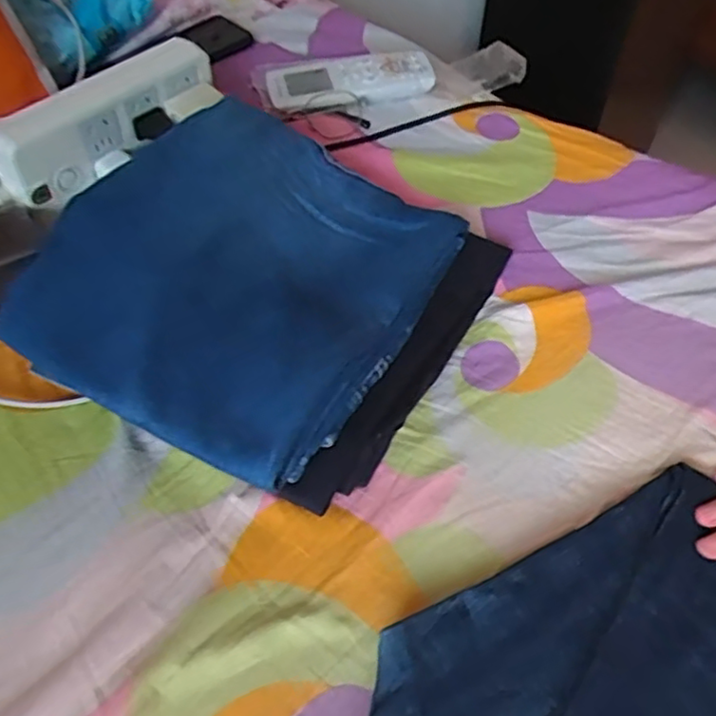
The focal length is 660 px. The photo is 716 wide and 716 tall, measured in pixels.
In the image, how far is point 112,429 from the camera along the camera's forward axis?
0.448 meters

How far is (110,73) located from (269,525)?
36.9 centimetres

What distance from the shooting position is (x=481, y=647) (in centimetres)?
34.8

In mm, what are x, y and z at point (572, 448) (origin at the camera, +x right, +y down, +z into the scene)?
(144, 61, 433)

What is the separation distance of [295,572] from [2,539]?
174mm

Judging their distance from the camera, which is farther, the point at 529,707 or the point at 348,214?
the point at 348,214

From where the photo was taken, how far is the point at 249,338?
1.422 ft

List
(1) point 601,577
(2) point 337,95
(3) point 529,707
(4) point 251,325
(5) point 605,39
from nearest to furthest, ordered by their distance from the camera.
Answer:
(3) point 529,707, (1) point 601,577, (4) point 251,325, (2) point 337,95, (5) point 605,39

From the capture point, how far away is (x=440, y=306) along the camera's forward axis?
48.0cm

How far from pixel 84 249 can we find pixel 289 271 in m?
0.130

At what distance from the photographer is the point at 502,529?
40.2 centimetres

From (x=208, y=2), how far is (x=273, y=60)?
120 mm

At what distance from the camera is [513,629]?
0.354 metres

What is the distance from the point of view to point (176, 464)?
435 mm

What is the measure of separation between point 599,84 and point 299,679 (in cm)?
143.6

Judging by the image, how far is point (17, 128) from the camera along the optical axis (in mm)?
489

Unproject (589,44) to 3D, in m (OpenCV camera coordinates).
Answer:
(0.485, -0.656, 1.372)

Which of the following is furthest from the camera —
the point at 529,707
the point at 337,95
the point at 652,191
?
the point at 337,95

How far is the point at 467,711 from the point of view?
329 mm

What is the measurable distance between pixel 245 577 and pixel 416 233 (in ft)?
0.885

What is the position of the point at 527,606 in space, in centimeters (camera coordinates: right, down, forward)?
(9.5, 13.9, 36.1)

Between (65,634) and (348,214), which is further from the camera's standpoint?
(348,214)

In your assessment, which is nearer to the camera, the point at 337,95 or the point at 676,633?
the point at 676,633
